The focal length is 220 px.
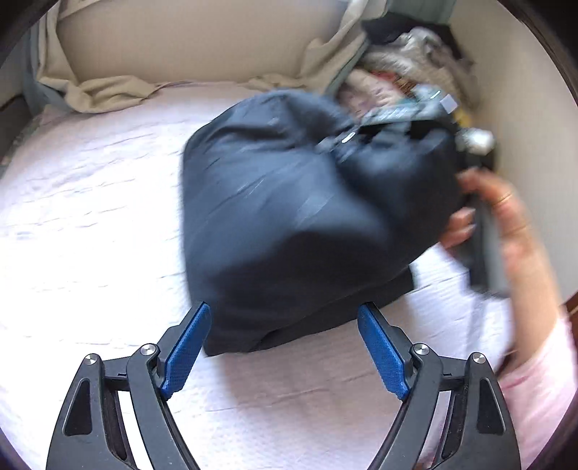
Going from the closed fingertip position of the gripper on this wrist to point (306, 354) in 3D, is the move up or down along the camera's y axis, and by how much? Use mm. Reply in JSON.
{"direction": "down", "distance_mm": 74}

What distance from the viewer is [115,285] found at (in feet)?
0.66

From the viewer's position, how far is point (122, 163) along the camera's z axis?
325 mm

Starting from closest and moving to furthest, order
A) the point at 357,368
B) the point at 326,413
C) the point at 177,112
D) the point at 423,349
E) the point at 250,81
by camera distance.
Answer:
the point at 423,349 → the point at 326,413 → the point at 357,368 → the point at 177,112 → the point at 250,81

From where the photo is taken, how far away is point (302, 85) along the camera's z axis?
72.6 cm

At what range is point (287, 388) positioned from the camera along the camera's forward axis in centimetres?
17.9

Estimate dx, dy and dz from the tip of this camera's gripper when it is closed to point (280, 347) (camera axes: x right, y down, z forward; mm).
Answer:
(-1, 66, 73)

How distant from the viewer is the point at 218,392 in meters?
0.17

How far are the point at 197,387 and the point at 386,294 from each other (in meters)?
0.22

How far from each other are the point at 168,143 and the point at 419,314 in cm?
53.2

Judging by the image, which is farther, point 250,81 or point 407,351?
point 250,81

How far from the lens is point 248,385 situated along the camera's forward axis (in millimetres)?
174

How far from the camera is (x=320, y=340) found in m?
0.21

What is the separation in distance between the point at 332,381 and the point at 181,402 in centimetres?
14.7

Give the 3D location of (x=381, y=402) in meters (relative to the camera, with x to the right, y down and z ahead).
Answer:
(0.106, 0.168, 0.178)

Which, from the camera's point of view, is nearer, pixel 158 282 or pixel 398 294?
pixel 158 282

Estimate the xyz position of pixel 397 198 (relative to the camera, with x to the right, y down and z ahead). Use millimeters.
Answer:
(64, -26, 109)

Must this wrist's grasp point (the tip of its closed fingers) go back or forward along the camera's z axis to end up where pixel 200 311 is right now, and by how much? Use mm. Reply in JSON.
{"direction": "back", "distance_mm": 28}

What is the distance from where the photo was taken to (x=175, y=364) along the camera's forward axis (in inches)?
2.64

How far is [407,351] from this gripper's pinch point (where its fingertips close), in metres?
0.08

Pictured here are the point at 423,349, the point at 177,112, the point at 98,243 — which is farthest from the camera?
the point at 177,112

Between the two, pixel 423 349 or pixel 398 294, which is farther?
pixel 398 294

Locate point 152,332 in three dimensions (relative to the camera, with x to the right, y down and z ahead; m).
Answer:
(-0.130, 0.087, 0.185)

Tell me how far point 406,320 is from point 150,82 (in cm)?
104.3

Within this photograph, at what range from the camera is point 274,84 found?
690 mm

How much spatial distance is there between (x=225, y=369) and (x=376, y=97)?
788 millimetres

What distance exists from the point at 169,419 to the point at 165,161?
0.41 meters
